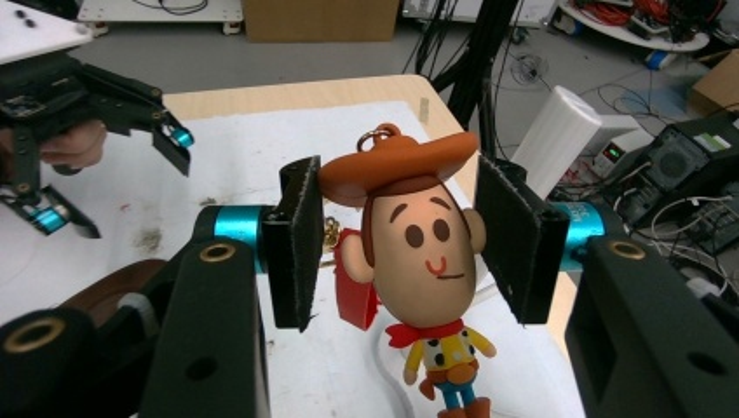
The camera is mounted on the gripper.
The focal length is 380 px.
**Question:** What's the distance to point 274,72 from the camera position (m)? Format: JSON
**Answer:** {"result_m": 1.69}

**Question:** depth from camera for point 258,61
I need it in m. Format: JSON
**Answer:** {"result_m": 1.72}

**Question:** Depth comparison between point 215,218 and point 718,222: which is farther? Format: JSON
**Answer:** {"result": "point 718,222"}

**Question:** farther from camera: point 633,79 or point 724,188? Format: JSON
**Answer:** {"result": "point 633,79"}

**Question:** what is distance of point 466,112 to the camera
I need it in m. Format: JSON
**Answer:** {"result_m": 1.42}

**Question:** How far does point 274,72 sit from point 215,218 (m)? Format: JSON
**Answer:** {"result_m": 1.76}

